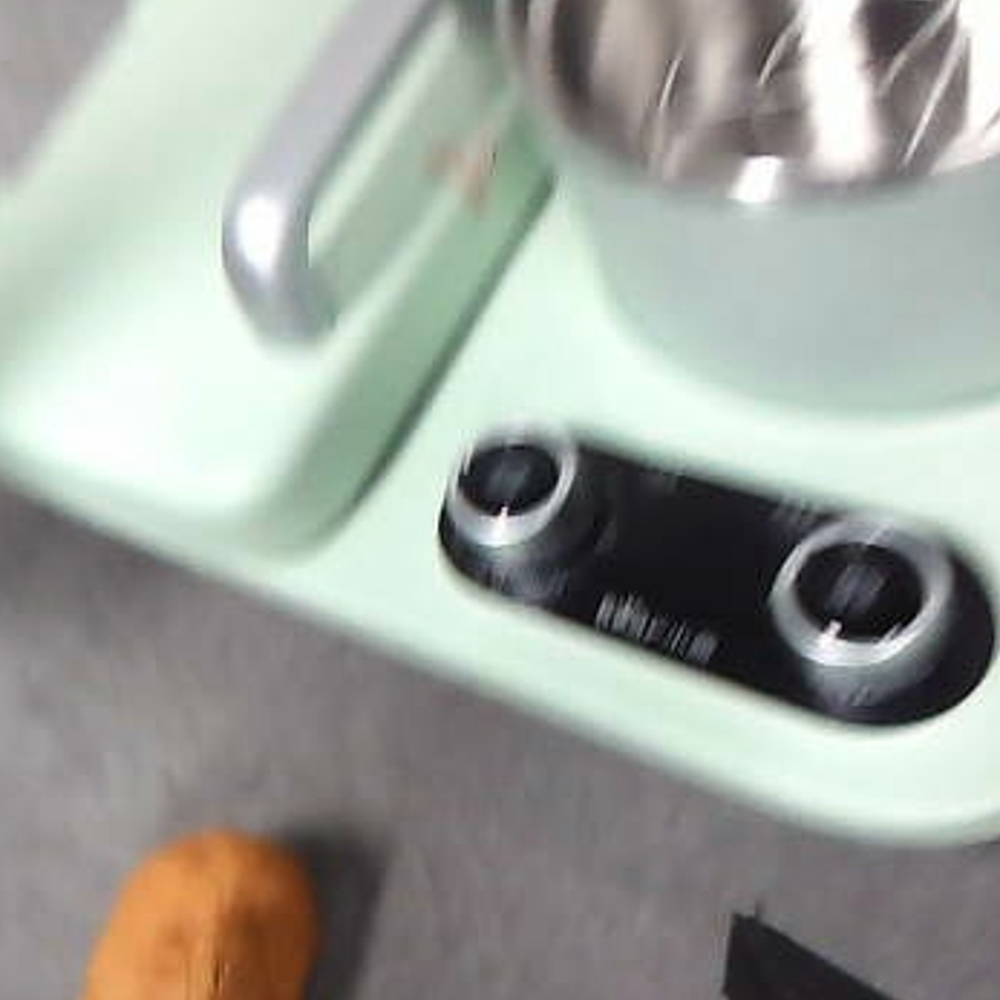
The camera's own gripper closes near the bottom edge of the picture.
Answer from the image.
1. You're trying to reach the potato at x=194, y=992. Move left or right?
left
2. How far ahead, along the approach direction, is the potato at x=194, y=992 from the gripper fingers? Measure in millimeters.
170
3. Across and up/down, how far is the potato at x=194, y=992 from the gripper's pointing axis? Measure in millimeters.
left by 32 and down by 126
